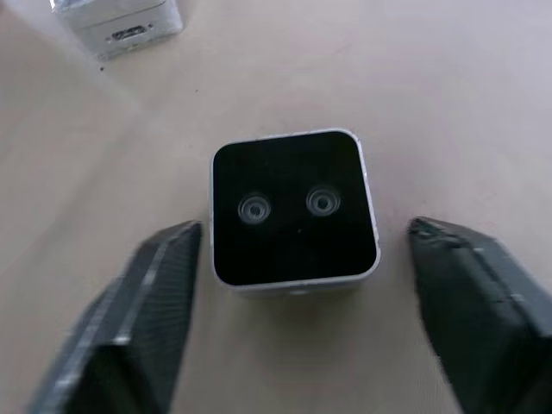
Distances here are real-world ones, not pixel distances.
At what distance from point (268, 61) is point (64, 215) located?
0.320 ft

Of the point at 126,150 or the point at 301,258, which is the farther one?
the point at 126,150

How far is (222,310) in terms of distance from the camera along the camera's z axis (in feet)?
0.325

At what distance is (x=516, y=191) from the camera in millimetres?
109

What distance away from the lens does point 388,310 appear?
0.095 meters

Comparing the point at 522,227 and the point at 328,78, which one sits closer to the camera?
the point at 522,227

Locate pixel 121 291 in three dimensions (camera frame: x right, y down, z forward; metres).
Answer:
(-0.029, 0.016, 0.064)

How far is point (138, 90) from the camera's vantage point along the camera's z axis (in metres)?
0.139

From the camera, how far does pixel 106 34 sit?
0.137 metres

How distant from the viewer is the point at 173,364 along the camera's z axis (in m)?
0.073

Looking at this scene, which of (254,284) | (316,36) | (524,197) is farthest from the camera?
(316,36)

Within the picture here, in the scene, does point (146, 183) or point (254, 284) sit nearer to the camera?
point (254, 284)

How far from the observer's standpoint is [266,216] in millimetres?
92

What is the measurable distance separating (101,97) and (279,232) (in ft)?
0.336

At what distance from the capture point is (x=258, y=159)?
0.099m

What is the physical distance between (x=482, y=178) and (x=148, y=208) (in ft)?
0.370

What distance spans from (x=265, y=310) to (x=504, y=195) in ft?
0.279

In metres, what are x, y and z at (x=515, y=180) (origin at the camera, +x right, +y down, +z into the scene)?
(0.080, -0.008, 0.111)

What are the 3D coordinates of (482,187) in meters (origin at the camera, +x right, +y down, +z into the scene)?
(0.069, -0.006, 0.110)

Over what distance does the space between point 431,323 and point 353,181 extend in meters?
0.041

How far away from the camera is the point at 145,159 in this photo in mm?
125

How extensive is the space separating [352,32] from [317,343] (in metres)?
0.123

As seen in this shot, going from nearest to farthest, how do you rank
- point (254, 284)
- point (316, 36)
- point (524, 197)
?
point (254, 284) → point (524, 197) → point (316, 36)
